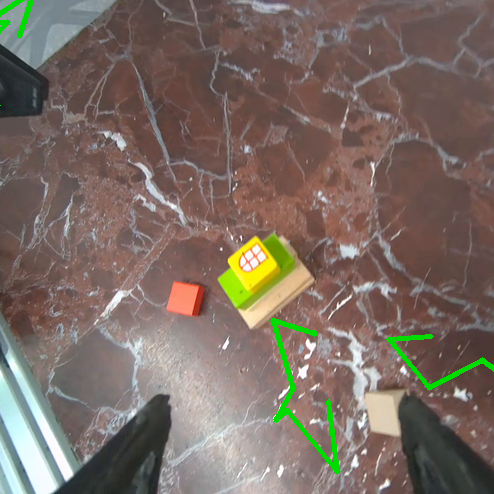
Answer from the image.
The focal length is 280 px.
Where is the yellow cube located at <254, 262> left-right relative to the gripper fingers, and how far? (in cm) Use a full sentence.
Centering the tool tip on the yellow cube located at <254, 262> calls for a sideways translation of 1.9 centimeters left.
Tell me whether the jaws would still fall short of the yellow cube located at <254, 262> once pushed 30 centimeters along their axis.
No.
